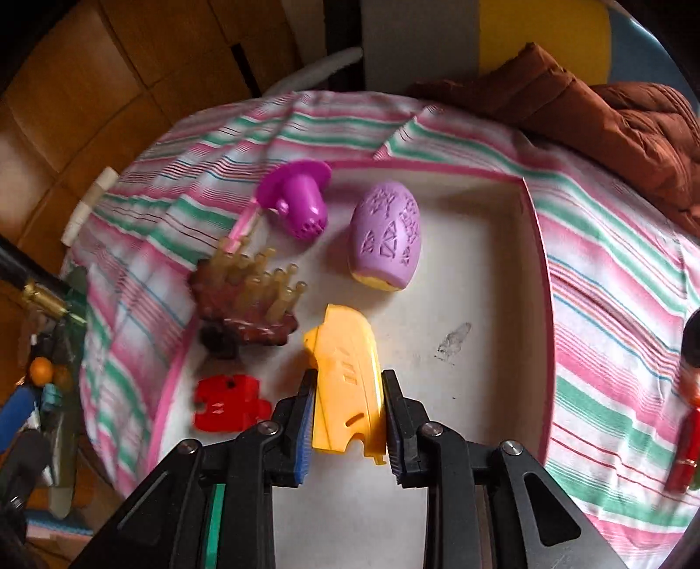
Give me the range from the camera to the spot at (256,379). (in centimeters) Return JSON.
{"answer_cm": 14.0}
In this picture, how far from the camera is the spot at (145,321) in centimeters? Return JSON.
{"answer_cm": 19.3}
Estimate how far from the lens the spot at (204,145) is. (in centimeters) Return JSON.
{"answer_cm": 32.1}
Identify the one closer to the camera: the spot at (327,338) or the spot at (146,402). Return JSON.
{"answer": "spot at (327,338)"}
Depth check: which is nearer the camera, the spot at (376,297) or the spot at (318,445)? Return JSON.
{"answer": "spot at (318,445)"}
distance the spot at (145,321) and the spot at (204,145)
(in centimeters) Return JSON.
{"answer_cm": 29.8}
